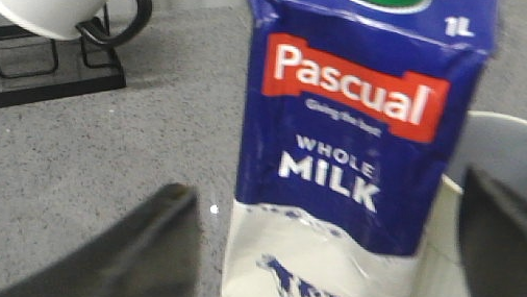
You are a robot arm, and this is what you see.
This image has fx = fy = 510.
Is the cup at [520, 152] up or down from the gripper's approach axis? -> Down.
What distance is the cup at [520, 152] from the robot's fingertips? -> ~20.2 cm.
